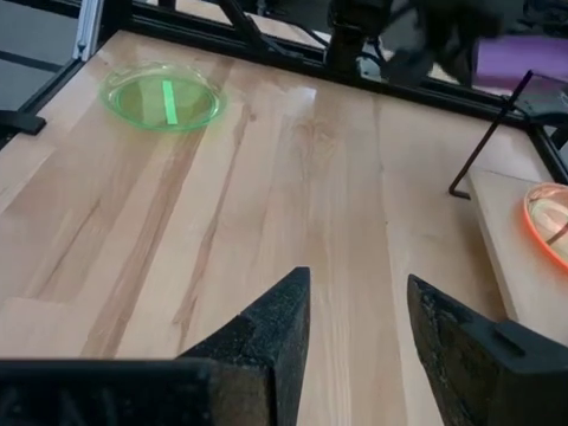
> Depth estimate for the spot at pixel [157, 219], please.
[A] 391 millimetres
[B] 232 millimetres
A
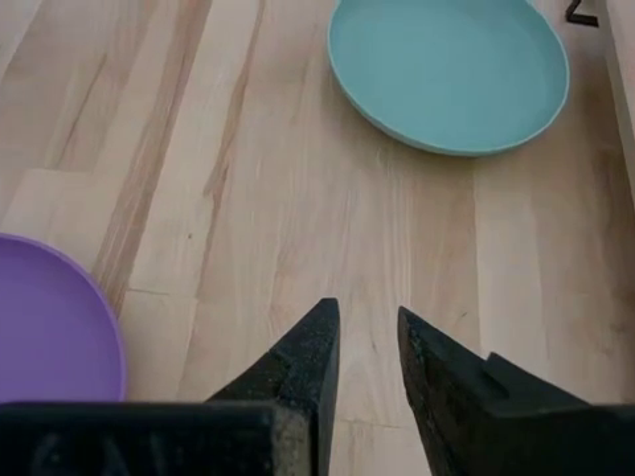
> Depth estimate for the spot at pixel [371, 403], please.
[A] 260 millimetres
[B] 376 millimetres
A
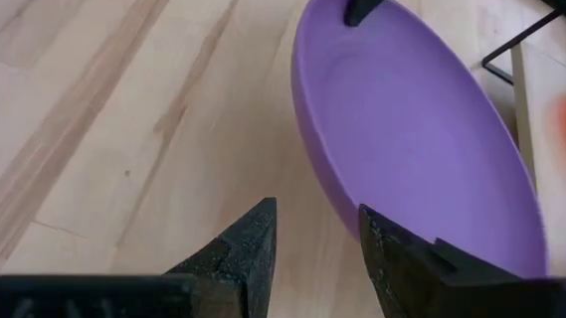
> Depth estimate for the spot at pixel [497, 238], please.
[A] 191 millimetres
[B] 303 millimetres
A
